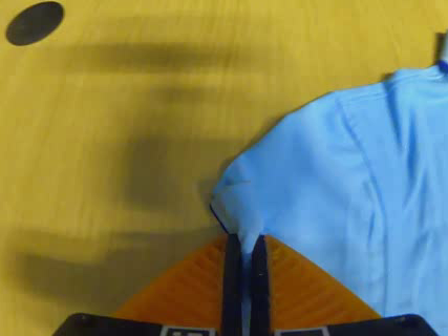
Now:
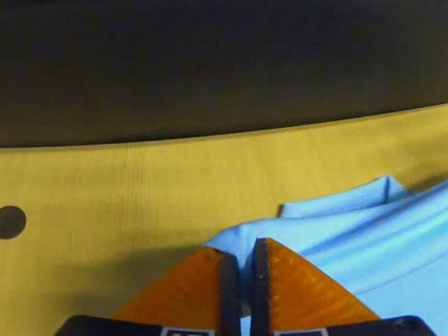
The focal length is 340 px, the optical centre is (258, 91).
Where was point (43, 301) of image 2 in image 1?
[37, 143]
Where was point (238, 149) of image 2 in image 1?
out of view
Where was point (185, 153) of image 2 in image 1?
out of view
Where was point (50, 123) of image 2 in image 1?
out of view
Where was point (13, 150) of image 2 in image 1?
out of view
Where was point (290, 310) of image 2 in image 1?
on the gripper
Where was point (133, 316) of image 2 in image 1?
on the gripper
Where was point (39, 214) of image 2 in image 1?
[77, 11]
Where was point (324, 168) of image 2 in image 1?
out of view
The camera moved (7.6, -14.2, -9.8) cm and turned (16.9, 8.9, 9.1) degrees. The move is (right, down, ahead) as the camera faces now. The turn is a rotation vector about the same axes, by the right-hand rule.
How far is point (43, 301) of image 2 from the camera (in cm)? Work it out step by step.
Match in image 1: (37, 143)
Lens distortion: too large to triangulate
Depth ~ 22.2 cm
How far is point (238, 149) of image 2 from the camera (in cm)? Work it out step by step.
Match in image 1: out of view, so can't triangulate
Depth ~ 43.4 cm
